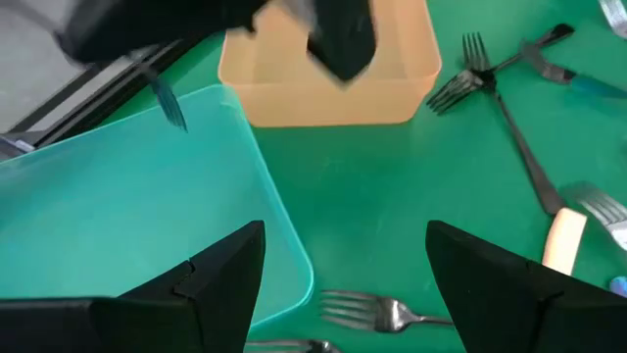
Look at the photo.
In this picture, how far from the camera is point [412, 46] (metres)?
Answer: 0.325
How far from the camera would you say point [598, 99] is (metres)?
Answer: 0.312
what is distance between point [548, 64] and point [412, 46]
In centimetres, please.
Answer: 14.8
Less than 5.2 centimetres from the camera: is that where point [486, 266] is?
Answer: no
